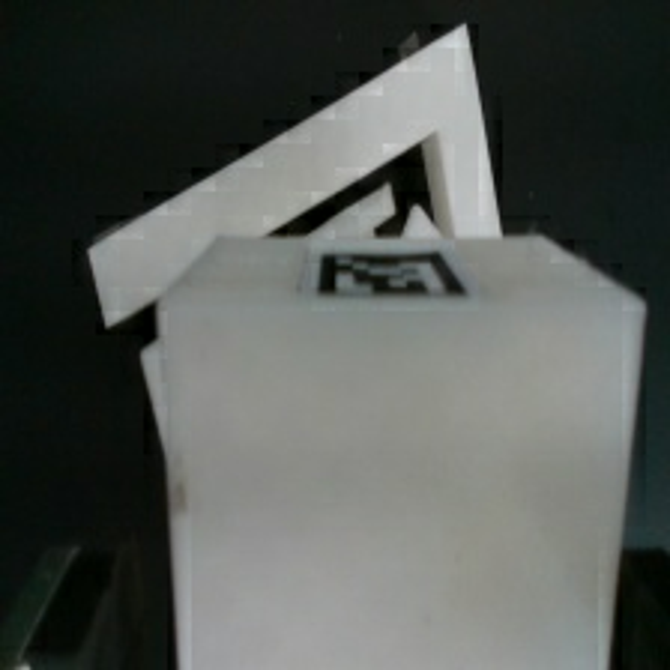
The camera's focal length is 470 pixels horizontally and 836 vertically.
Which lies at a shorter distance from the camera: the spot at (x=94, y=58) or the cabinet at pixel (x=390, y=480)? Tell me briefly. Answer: the cabinet at pixel (x=390, y=480)
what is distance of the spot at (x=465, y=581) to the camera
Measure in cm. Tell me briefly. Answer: About 6 cm.
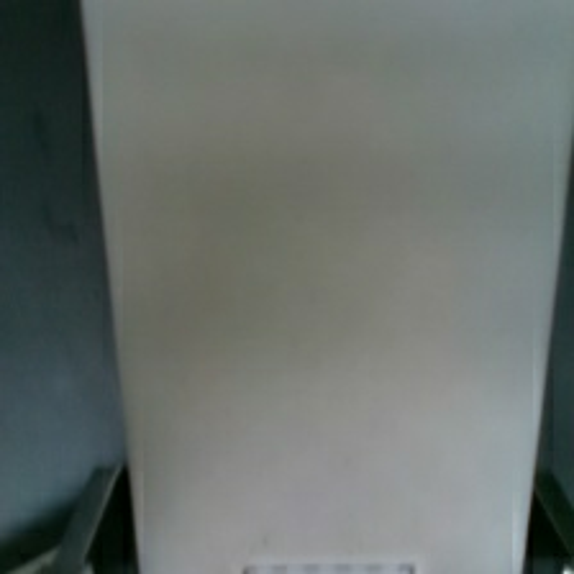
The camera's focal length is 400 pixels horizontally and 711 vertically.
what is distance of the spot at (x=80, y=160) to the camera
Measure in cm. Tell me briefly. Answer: About 22 cm.
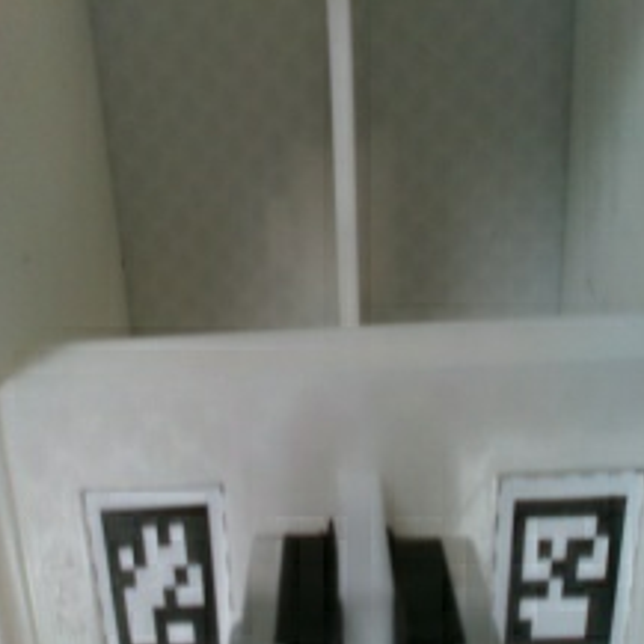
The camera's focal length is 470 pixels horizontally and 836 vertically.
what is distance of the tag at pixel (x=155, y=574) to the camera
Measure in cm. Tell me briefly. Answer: About 8 cm.
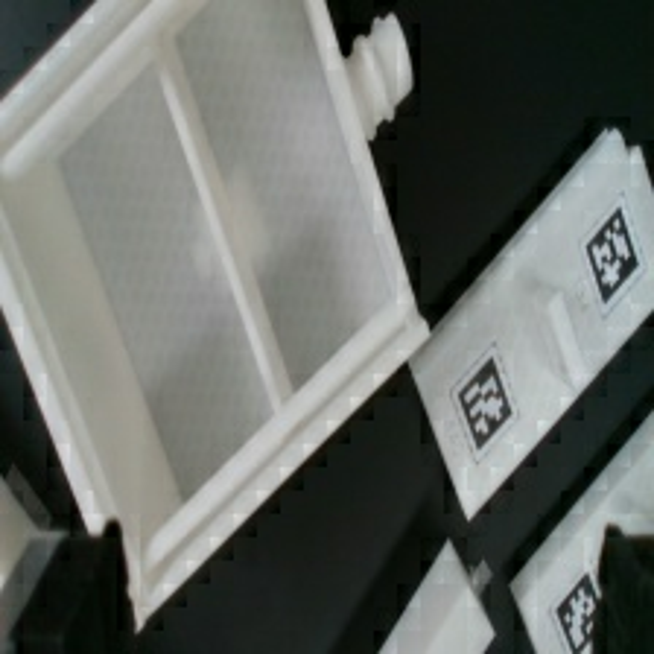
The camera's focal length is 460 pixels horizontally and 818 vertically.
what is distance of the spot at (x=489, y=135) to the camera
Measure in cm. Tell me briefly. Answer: About 23 cm.
